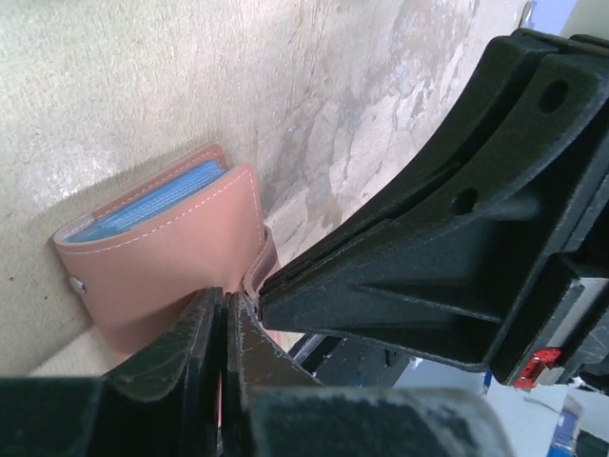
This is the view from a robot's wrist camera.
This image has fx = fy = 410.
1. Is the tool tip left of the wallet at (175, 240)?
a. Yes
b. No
b
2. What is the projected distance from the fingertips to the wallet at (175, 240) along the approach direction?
0.007 m
